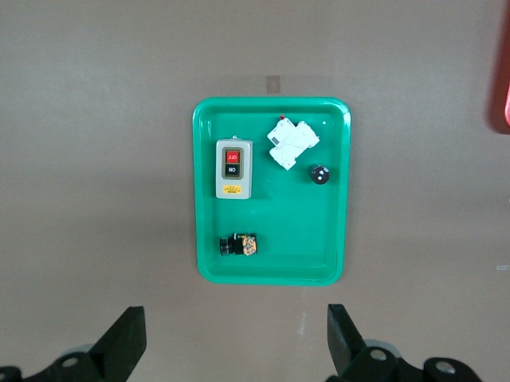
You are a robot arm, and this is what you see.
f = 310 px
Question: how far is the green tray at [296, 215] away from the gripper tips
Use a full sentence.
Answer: The separation between the fingertips and the green tray measures 41.1 cm.

